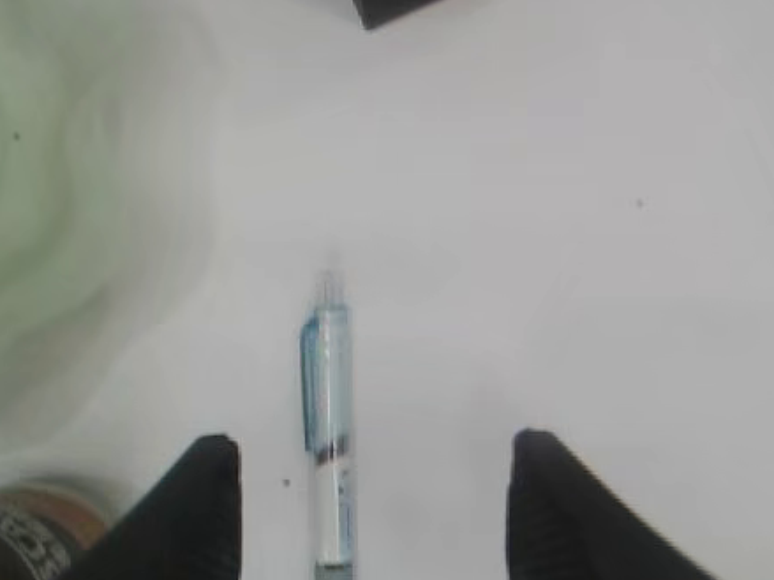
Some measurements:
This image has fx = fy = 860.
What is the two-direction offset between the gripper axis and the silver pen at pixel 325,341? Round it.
left: 1 cm, down: 5 cm
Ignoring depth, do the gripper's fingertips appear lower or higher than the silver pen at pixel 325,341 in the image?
lower
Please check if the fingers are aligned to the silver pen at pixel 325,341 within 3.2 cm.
no
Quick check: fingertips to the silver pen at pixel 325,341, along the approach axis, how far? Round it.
15 cm
